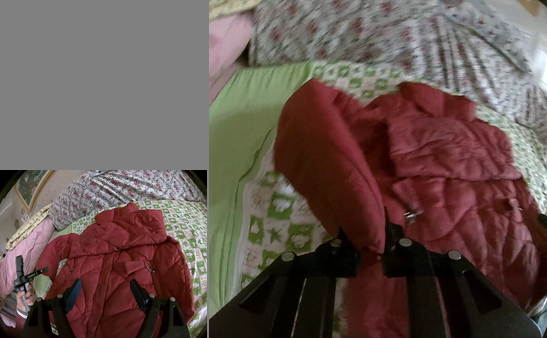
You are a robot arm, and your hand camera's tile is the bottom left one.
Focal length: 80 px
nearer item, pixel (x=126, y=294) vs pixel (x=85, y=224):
pixel (x=126, y=294)
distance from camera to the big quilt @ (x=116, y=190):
14 inches
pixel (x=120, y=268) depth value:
8 inches
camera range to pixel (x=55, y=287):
11 inches
